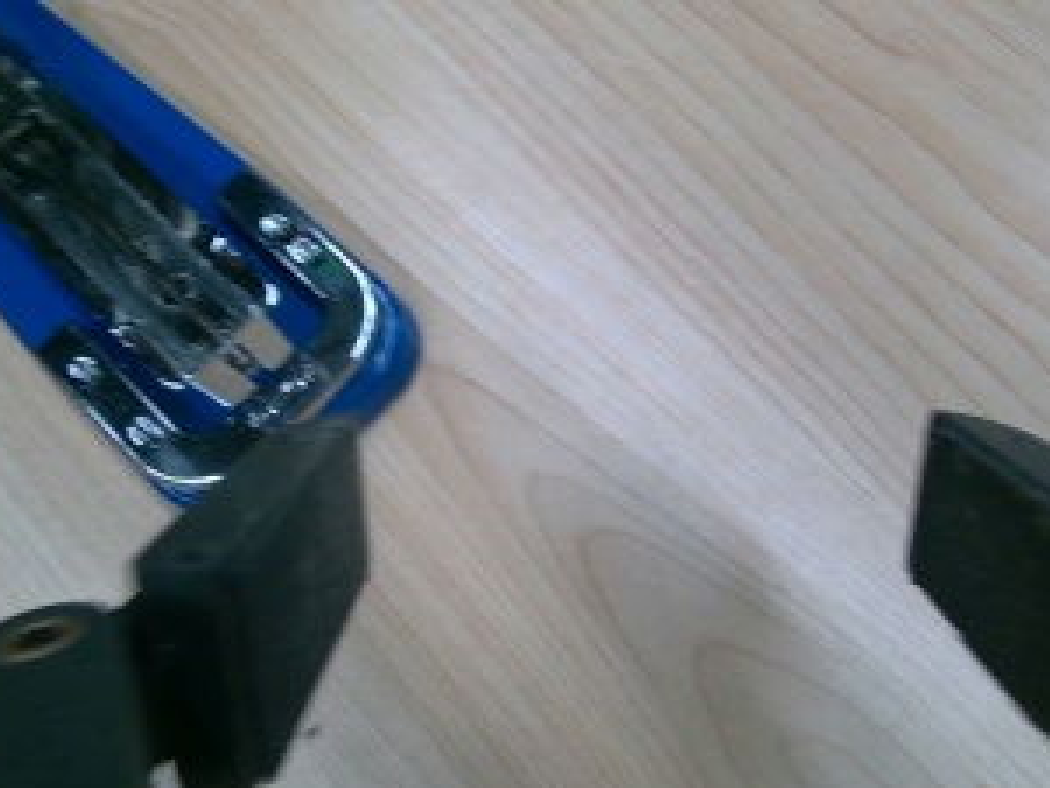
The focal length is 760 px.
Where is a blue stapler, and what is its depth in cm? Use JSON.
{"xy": [211, 323], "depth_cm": 13.7}
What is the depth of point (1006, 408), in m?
0.151
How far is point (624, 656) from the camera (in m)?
0.139
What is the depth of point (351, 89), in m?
0.173
